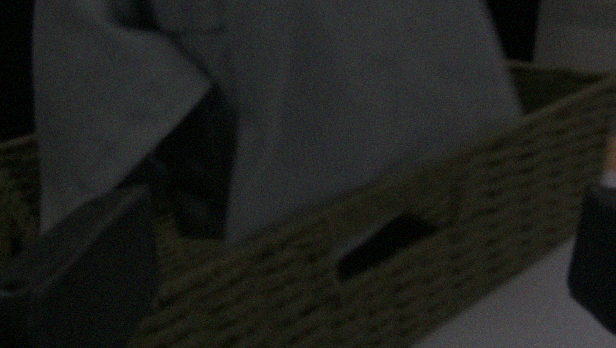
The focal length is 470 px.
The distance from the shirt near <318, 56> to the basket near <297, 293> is 10.7 cm.
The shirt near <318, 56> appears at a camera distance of 19.4 cm.
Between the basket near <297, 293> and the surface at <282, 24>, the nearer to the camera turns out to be the surface at <282, 24>.
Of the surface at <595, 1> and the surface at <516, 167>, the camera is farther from the surface at <595, 1>.
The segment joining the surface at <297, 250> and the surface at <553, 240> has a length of 20.7 cm.
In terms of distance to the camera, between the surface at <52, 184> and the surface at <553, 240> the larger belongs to the surface at <553, 240>.
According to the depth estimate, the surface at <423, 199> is 23.6 cm from the camera.
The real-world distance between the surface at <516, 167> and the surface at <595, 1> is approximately 143.8 cm.
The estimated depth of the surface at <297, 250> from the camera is 20.5 cm.
